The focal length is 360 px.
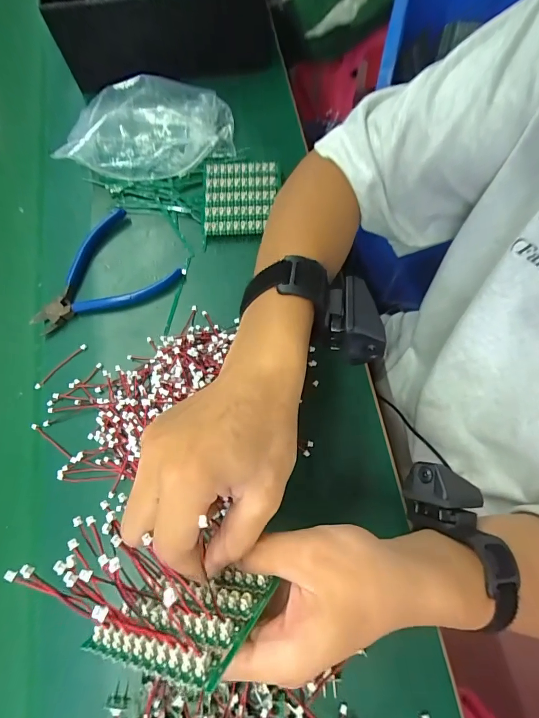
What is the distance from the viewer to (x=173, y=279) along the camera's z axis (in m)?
0.363

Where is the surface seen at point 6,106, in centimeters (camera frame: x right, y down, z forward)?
(-46.0, -44.2, 64.0)

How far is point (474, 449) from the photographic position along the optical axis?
369 mm

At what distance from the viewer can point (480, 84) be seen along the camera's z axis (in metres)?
0.222

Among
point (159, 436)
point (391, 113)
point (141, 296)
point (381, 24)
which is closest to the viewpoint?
point (159, 436)

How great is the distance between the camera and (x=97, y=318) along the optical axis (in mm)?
360

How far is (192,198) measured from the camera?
1.305ft

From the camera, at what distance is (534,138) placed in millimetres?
217

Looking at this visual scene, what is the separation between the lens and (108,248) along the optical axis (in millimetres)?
382

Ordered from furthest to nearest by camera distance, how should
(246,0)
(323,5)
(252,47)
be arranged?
1. (323,5)
2. (252,47)
3. (246,0)

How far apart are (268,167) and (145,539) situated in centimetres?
36.8

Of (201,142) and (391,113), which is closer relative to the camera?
(391,113)

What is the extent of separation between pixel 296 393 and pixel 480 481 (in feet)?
0.915

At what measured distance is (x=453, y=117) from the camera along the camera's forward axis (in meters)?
0.234

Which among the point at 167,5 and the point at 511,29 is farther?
the point at 167,5

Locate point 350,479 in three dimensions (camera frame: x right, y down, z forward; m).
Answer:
(0.075, 0.111, 0.336)

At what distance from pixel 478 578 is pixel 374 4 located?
4.099 feet

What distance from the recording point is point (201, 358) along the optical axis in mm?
311

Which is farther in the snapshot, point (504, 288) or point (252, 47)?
point (252, 47)

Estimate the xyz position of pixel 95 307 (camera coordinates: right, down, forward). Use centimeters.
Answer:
(-16.8, -5.0, 35.3)

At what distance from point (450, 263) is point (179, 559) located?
30.4 cm

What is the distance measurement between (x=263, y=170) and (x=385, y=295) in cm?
40.4

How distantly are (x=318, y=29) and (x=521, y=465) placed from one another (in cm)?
107.0
